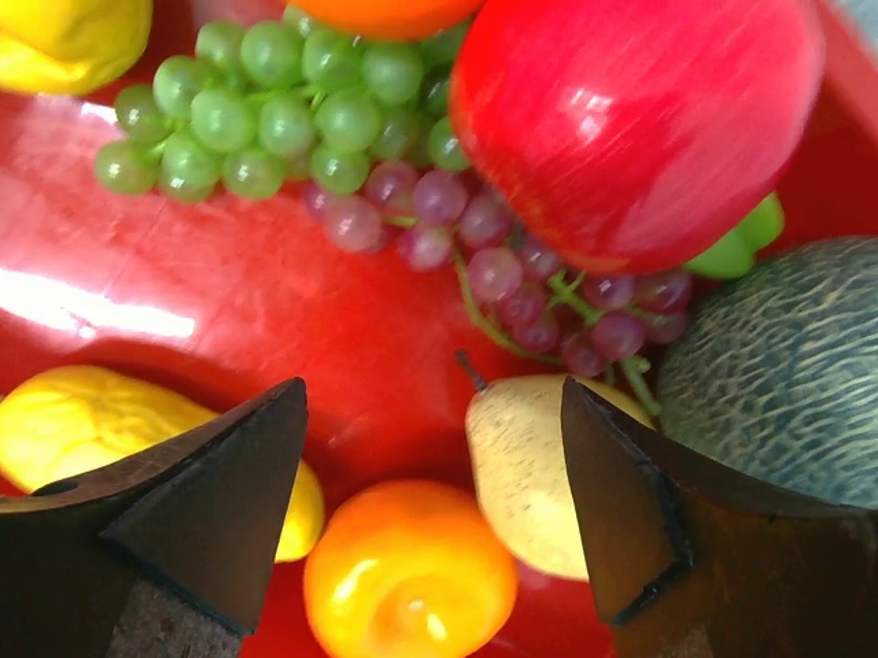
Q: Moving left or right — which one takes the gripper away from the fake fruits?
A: Left
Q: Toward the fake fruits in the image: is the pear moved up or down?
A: Up
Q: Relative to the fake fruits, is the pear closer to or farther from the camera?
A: Farther
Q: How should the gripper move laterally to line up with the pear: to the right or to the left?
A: Right
